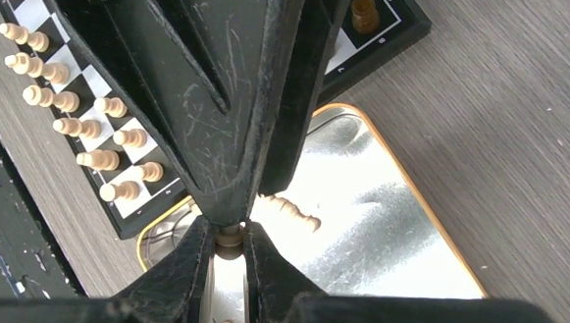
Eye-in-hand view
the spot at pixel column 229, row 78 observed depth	0.109 meters
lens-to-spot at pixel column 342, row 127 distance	0.314 meters
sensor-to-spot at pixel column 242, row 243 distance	0.134 meters
